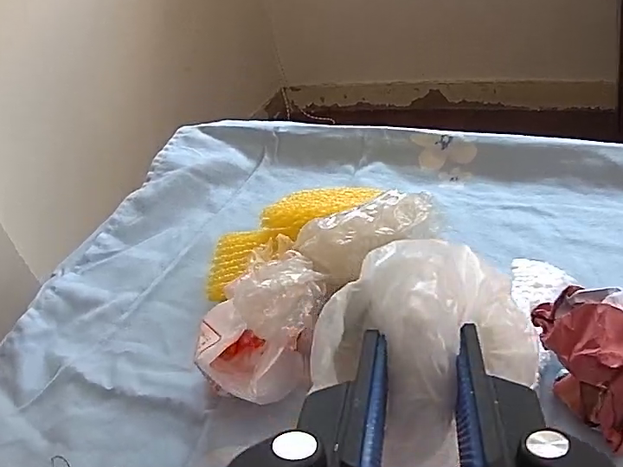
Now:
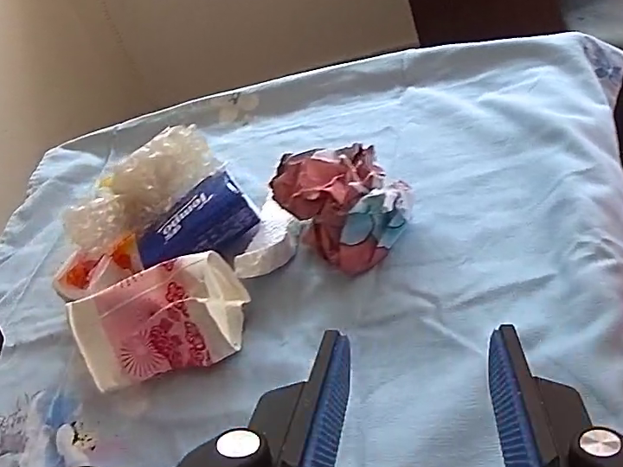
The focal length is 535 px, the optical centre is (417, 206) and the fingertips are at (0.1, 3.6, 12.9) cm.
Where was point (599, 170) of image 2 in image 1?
out of view
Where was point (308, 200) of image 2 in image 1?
[603, 365]
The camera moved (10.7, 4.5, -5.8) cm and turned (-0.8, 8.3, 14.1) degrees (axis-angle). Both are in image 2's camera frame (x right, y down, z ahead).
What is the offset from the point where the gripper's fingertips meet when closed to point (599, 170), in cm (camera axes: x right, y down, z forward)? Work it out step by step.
Same point in image 1: out of view, so can't triangulate
Depth ~ 26.1 cm
Right of the camera ~ 9.2 cm
Down from the camera ~ -1.8 cm
From the fingertips = (right, down, depth) - fingertips = (9.2, -1.8, 26.1) - (0.1, 3.6, 12.9) = (9.1, -5.4, 13.2) cm
Between the fingers? no
